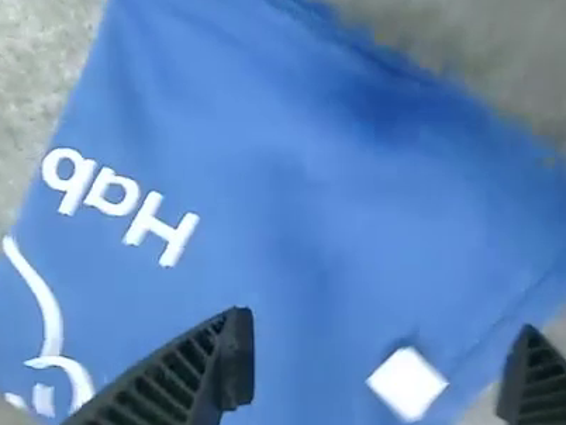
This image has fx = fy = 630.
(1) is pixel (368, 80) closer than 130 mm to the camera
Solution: No
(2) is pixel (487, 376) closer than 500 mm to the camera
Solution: Yes
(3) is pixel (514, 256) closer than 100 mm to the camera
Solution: No
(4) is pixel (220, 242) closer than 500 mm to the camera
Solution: Yes
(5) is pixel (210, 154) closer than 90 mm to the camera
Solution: No
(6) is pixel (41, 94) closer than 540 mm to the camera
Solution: Yes
